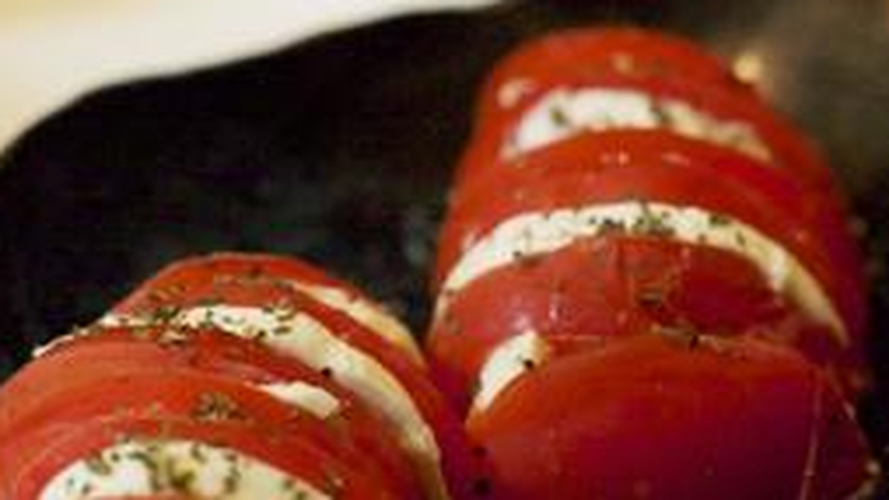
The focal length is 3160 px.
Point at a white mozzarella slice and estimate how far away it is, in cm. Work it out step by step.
Position in the image: (649, 225)
Edges: (474, 243), (817, 281)
Span in pixels = √((817 - 474)² + (281 - 243)²) = 345 px
Actual span ≈ 5.3 cm
Depth = focal length × actual span / span in pixels = 3160 × 5.3 / 345 = 48.5 cm
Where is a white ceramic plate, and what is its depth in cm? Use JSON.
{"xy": [8, 33], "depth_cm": 67.0}
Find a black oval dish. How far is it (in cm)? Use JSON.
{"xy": [369, 218], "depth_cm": 55.7}
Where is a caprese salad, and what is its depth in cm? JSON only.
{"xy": [362, 442], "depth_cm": 43.6}
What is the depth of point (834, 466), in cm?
45.8
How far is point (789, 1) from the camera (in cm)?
59.2
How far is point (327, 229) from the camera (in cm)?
55.2
